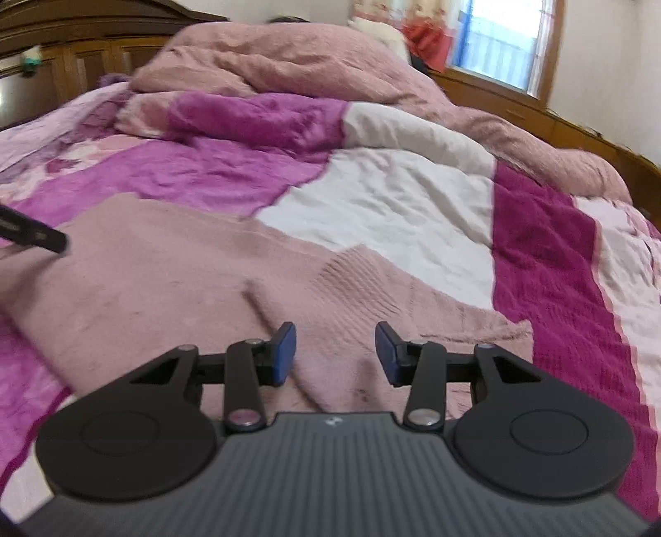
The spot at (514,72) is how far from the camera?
1996 mm
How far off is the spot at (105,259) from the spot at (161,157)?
337 mm
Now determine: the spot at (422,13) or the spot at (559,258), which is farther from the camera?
The spot at (422,13)
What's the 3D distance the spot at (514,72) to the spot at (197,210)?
2852 mm
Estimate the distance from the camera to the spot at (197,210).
321 mm
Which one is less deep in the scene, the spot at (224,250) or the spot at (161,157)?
The spot at (224,250)
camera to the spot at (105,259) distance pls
222 mm
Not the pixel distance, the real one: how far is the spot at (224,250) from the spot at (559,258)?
416 mm
